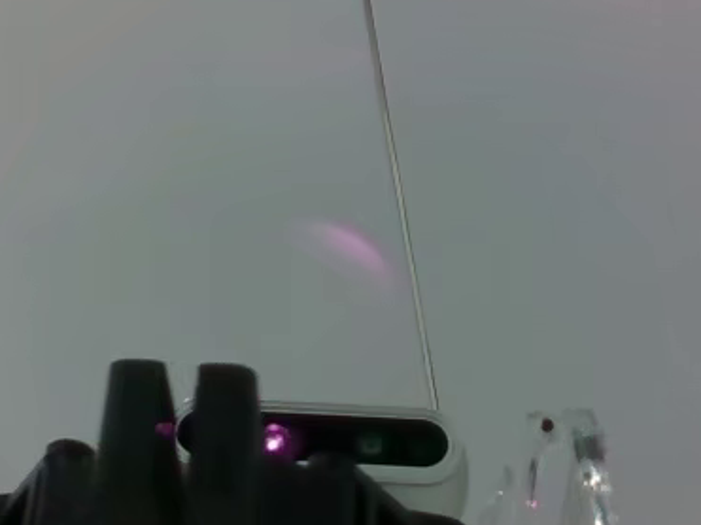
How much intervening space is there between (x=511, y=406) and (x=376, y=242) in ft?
0.434

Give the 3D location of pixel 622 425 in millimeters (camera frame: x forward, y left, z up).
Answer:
(706, -167, -101)

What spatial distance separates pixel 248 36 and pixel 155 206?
4.83 inches

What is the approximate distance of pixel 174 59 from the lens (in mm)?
738

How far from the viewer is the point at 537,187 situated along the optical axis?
719mm

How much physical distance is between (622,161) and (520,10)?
11.3 cm

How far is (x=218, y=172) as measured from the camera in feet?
2.401

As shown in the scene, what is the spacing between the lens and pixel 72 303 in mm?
732

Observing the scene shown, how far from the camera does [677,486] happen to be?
701 mm

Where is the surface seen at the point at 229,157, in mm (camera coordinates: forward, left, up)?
(732, 77, 67)

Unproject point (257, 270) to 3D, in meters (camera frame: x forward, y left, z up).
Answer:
(0.726, 0.059, -0.005)

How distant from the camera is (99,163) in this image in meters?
0.737

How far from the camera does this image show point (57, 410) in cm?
72.8

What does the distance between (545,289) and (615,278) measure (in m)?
0.042

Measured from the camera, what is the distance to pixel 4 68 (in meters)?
0.746

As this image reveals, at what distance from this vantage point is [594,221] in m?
0.715

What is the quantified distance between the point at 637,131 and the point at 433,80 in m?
0.128
